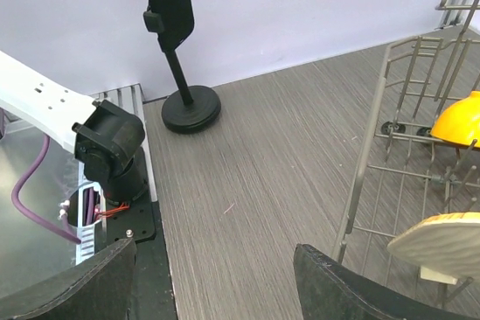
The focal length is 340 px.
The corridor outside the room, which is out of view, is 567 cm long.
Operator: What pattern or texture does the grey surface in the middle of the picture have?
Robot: The grey surface has a fine, streaked texture resembling wood grain.
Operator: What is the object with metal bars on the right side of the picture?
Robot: It is a wire rack, resembling a dishwasher basket.
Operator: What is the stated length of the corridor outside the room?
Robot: 567 cm.
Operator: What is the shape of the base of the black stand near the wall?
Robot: Round and flat.
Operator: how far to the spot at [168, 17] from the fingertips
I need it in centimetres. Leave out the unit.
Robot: 41.3
